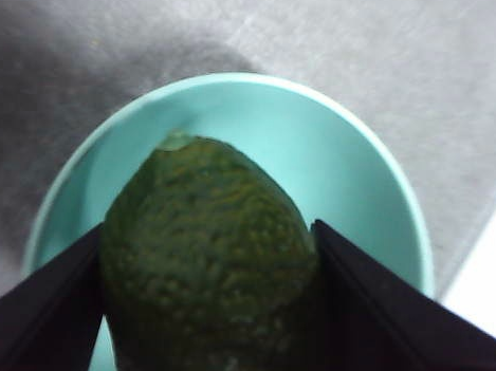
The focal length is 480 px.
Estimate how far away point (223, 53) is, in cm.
20.5
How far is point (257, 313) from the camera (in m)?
0.084
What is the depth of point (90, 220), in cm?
15.9
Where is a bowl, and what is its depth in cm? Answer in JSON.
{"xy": [338, 172], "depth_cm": 17.0}
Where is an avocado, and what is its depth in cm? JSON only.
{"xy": [209, 259], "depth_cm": 8.5}
